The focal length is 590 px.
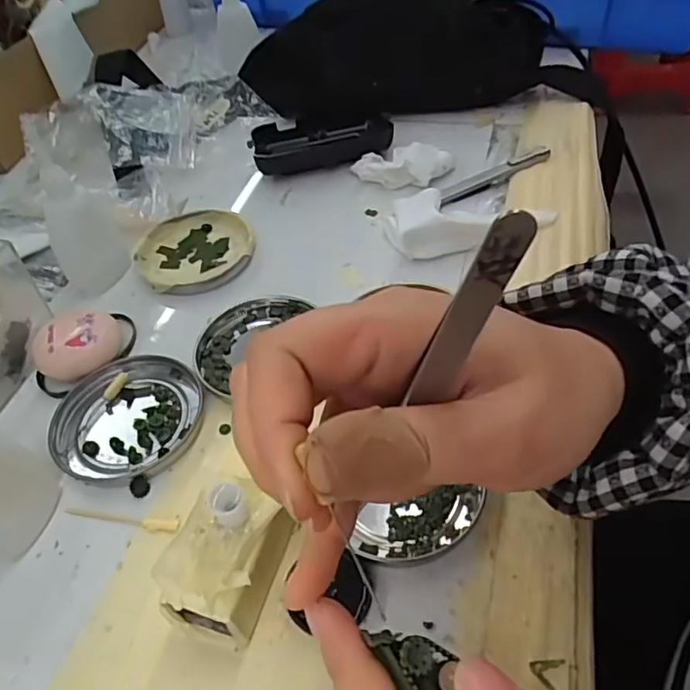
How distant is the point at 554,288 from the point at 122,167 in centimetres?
38.0

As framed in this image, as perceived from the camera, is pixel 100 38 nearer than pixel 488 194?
No

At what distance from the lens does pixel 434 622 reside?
9.34 inches

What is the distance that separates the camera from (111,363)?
0.34 metres

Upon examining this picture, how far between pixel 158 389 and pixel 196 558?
12.5 centimetres

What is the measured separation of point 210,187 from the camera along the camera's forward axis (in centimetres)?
47.0

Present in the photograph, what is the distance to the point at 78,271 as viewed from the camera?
0.39m

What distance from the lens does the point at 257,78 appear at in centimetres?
53.0

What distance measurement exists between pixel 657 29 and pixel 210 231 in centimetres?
42.8

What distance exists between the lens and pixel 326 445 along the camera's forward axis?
0.437ft

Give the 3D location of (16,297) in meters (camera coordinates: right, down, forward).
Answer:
(-0.190, -0.027, 0.341)

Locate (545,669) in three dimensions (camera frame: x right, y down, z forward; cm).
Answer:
(7.6, 12.2, 22.2)

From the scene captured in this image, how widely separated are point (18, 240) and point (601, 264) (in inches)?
14.69

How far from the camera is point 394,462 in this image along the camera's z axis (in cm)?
14.5

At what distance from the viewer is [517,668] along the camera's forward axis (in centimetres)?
22.4

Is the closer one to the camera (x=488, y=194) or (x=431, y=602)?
(x=431, y=602)

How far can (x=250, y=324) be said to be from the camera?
0.36 meters

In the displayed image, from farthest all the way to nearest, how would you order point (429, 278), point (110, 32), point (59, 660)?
point (110, 32) > point (429, 278) > point (59, 660)

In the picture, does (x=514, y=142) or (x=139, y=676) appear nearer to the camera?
(x=139, y=676)

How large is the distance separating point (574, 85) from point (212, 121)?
318mm

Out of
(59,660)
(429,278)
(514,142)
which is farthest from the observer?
(514,142)

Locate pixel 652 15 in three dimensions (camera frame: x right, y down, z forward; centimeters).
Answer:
(26.2, -28.2, 50.3)

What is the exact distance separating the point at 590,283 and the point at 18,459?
254 mm
